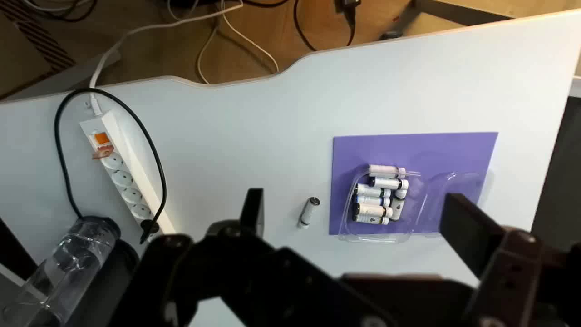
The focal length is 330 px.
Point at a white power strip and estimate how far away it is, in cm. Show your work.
Pixel: (101, 130)
Endpoints: (109, 174), (137, 158)
Span in the image = sqrt((137 - 109)^2 + (174 - 158)^2) = 32 px
Real span: about 6.1 cm
Depth = focal length * real span / span in the image = 330 * 6.1 / 32 = 62.9 cm
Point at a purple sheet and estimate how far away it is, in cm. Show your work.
Pixel: (448, 156)
Endpoints: (331, 185), (483, 181)
Span in the image = sqrt((483 - 331)^2 + (185 - 181)^2) = 152 px
Real span: about 32.6 cm
Depth = focal length * real span / span in the image = 330 * 32.6 / 152 = 70.8 cm
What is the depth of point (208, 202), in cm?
73.3
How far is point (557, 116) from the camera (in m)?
0.645
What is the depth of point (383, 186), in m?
0.689
